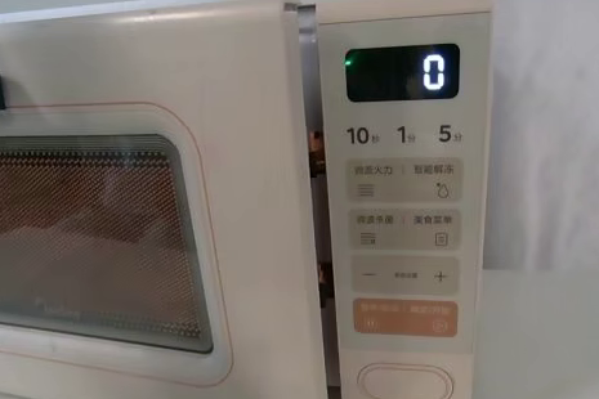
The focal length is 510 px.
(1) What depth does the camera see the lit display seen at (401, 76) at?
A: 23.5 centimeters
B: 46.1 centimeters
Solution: A
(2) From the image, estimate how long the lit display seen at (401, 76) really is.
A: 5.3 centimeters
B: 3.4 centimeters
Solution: A
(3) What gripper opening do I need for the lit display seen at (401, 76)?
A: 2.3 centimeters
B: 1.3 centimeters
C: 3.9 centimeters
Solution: A
